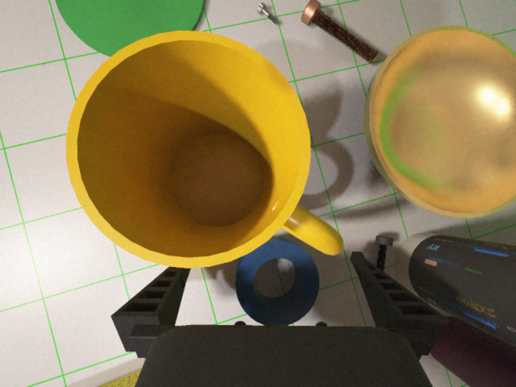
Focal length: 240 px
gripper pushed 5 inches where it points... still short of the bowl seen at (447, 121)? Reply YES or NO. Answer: NO
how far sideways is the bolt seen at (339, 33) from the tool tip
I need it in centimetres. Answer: 4.9 centimetres to the right
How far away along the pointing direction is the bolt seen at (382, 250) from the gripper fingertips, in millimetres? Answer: approximately 11 millimetres
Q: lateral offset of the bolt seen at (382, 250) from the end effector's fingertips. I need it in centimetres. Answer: 8.0 centimetres to the right
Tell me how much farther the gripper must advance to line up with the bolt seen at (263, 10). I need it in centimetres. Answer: approximately 9.4 centimetres
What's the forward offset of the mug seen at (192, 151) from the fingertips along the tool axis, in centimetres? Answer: approximately 3.7 centimetres
